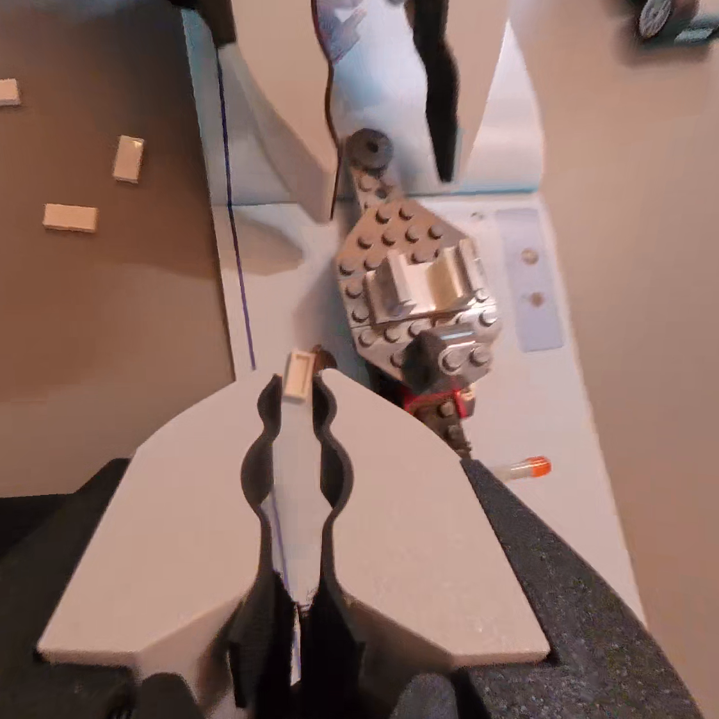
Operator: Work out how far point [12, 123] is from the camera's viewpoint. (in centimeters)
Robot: The camera is 17.5 centimeters from point [12, 123].
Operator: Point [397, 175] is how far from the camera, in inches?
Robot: Roughly 8.0 inches.
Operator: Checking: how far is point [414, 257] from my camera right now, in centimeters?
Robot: Depth: 17.2 centimeters.
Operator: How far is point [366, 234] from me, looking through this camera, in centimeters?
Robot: Close to 16.8 centimeters.
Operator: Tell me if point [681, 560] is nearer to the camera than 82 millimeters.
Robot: No
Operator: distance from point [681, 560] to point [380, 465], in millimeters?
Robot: It's about 156 millimeters.
